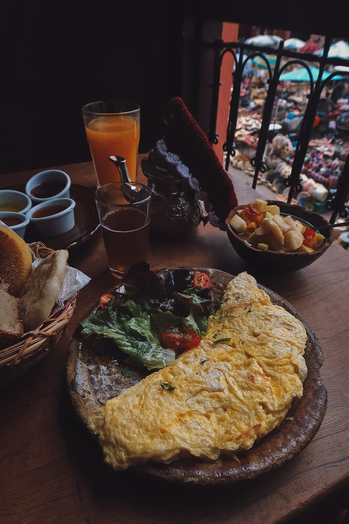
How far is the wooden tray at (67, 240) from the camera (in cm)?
46.3
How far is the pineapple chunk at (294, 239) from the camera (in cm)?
40.3
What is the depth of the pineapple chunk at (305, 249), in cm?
40.7
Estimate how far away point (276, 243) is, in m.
0.407
